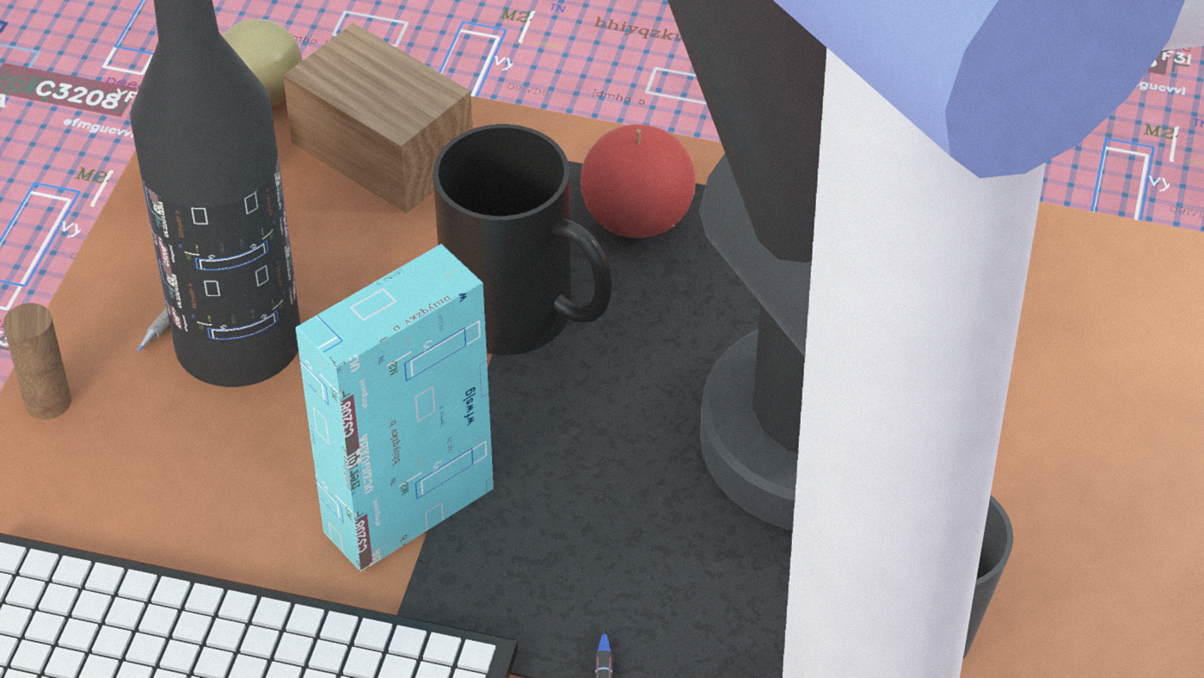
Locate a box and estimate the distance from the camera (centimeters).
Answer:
[398,405], 130.7 centimeters

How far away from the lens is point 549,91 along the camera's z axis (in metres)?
2.694

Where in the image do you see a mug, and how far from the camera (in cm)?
[519,243], 141.6 cm

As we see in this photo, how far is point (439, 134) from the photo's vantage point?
155.1cm

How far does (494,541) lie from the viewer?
4.576ft

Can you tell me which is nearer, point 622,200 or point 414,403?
point 414,403

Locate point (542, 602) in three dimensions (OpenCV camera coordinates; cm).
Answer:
(-3.3, 14.4, 136.7)

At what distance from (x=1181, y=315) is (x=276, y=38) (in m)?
0.589

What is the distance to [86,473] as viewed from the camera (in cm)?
143.0

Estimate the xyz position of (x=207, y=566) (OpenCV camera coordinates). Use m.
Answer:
(-0.218, 0.126, 1.386)

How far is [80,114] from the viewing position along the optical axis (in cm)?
267.1

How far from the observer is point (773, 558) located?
138.7 centimetres

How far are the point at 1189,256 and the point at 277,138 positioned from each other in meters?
0.579

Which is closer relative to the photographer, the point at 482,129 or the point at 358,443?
the point at 358,443

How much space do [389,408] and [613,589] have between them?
17.0 cm

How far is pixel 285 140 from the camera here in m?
1.610

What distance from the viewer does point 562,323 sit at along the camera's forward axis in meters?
1.495

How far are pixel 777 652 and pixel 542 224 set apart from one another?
0.274 meters

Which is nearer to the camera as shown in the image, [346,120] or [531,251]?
[531,251]
